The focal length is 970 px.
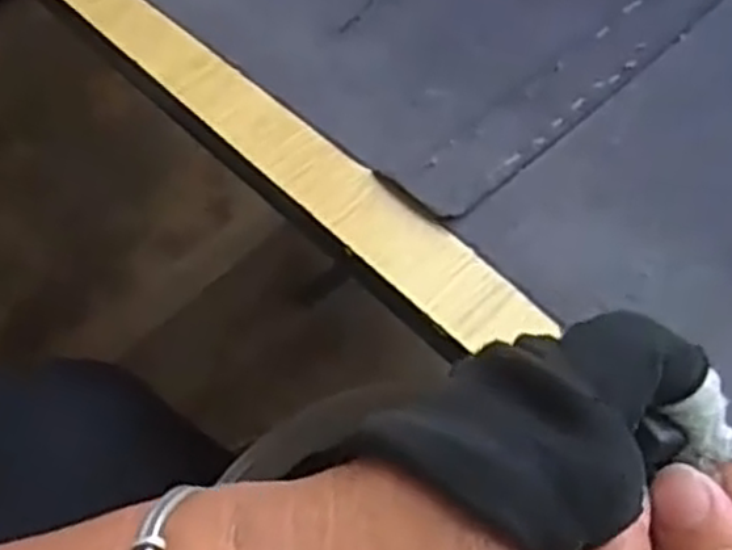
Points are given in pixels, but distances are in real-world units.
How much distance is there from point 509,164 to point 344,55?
0.097 m

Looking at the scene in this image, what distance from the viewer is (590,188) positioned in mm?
386

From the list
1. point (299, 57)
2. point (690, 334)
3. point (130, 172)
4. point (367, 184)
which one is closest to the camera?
point (690, 334)

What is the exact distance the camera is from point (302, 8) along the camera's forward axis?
0.454 metres

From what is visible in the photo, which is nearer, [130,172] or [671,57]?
[671,57]

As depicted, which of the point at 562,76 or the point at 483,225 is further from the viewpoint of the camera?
the point at 562,76

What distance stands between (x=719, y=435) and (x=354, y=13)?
27.4cm

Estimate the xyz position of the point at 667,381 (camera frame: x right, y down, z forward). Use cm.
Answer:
(7.5, 2.6, 24.3)

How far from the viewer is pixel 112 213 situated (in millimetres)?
759

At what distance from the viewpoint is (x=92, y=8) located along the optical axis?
46.5 centimetres

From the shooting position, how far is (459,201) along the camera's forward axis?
15.03 inches

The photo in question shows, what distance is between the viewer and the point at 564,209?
38.1cm

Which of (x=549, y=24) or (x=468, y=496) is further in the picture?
(x=549, y=24)

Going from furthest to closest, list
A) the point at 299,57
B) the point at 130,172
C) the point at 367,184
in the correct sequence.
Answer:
1. the point at 130,172
2. the point at 299,57
3. the point at 367,184

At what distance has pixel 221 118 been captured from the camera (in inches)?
16.63

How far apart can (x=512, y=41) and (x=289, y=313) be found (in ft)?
1.770

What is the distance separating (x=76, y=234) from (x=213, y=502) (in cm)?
54.3

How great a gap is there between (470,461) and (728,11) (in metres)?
0.301

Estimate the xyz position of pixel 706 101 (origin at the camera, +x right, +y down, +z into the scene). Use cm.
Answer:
(14.3, -7.3, 40.6)

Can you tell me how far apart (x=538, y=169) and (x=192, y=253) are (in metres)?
0.587

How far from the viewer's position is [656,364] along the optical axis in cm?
23.7

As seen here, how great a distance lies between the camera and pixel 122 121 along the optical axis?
0.717 meters

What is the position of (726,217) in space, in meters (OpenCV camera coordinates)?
(0.139, -0.022, 0.375)
